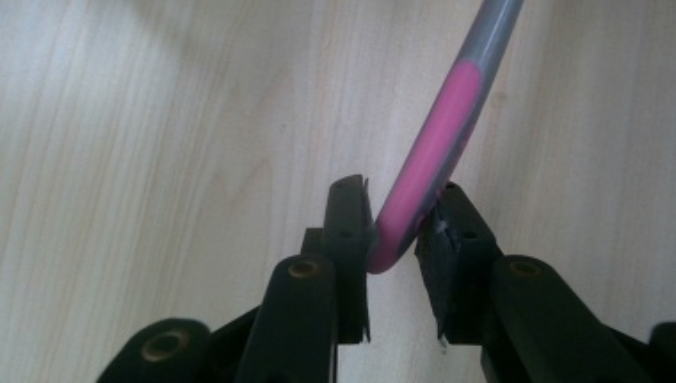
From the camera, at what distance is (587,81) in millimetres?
131

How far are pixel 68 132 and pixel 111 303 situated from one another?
8.8cm

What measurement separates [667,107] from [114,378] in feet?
0.544

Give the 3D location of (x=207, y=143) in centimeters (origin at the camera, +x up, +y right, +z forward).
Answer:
(2.1, -5.8, 17.4)

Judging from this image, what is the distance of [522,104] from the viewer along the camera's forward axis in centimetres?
13.7

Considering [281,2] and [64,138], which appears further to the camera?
[64,138]

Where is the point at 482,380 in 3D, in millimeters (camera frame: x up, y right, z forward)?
(-66, 51, 134)

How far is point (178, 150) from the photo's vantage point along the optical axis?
17.8cm

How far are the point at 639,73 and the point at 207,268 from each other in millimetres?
180

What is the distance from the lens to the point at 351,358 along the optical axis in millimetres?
148

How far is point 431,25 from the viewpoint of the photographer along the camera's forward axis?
0.149m

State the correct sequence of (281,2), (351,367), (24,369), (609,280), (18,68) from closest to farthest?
1. (609,280)
2. (351,367)
3. (281,2)
4. (24,369)
5. (18,68)

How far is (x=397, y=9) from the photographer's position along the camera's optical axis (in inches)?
6.06

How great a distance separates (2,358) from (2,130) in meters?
0.115

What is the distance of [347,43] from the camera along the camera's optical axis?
0.159 metres

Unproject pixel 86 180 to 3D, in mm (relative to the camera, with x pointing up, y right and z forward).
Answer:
(5, -122, 191)

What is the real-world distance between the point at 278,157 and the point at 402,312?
3.12 inches

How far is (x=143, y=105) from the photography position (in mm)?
186

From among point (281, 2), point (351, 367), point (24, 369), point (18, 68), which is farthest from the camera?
point (18, 68)

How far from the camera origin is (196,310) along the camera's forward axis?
16.8 cm

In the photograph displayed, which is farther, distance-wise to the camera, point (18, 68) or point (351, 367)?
point (18, 68)

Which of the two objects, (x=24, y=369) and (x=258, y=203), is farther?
(x=24, y=369)

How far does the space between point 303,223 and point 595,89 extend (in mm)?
118
